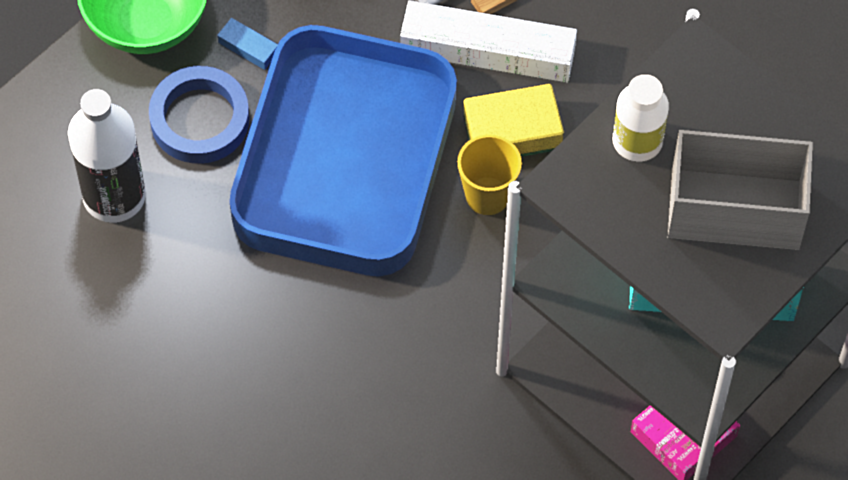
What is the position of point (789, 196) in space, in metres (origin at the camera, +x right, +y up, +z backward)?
(0.331, 0.039, -2.606)

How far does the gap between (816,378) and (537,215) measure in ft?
1.128

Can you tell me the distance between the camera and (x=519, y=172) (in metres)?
3.089

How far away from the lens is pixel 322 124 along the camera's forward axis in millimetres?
3111

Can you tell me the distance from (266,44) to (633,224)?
2.235ft

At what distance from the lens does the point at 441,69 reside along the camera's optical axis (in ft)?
10.226

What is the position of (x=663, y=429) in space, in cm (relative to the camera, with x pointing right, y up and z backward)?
(24.2, -19.2, -291.4)

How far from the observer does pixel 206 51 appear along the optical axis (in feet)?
10.348

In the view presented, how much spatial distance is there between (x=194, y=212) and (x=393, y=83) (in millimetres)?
263

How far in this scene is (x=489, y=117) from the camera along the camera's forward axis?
10.091ft

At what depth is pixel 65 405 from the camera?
2.967 metres

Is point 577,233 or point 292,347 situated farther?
point 292,347

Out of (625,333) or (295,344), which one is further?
(295,344)

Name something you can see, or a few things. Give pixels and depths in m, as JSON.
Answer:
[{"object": "cup", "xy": [488, 172], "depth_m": 3.075}, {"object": "bottle", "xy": [641, 119], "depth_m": 2.562}]

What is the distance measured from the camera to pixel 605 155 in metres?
2.628

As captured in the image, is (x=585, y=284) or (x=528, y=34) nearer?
(x=585, y=284)

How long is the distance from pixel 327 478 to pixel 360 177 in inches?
13.60

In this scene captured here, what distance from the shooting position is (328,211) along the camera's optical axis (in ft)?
10.053
